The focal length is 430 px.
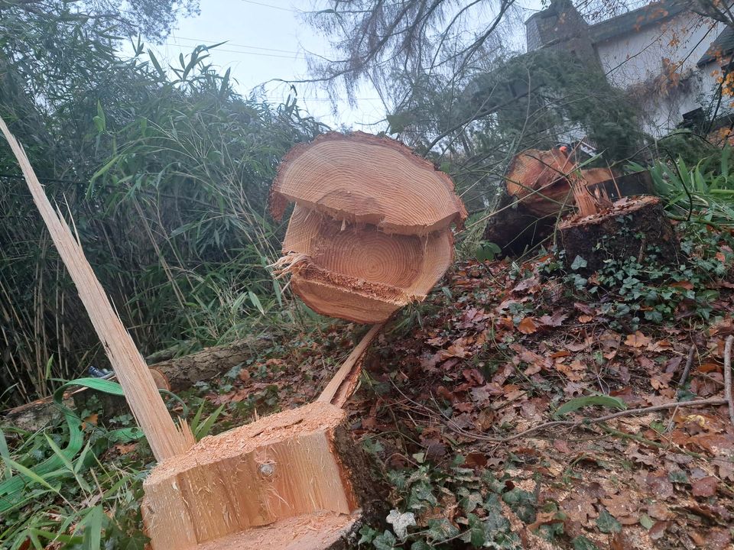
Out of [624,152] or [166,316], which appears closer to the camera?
[166,316]

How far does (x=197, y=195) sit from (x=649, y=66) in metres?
5.78

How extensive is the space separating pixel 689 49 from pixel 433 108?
6.57 metres

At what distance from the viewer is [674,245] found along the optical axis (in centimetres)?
202

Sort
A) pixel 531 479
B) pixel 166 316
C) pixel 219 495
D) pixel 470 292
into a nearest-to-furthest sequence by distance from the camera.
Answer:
pixel 219 495 → pixel 531 479 → pixel 470 292 → pixel 166 316

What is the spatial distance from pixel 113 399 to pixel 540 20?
5841 millimetres

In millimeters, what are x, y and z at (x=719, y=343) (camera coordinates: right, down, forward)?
(1361, 265, 1646)

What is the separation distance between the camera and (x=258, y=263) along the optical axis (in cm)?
296

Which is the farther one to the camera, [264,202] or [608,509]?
[264,202]

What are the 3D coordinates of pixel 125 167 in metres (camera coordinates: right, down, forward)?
(-1.62, -0.72, 2.86)

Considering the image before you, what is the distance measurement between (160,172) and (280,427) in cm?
218

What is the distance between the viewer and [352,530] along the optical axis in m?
0.89

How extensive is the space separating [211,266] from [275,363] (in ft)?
4.10

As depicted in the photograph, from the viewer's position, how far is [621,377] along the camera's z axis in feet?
5.48

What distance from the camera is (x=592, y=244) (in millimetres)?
2096

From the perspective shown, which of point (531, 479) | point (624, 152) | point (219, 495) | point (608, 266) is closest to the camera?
point (219, 495)

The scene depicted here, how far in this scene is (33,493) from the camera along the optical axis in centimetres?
142

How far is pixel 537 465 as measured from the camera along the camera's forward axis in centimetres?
129

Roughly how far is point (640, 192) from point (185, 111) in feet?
9.97

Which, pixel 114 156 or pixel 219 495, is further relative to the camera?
pixel 114 156

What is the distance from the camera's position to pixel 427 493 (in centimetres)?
111

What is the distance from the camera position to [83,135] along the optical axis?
2.84 m

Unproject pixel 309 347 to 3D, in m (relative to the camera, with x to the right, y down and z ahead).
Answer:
(-0.33, 0.41, 2.44)
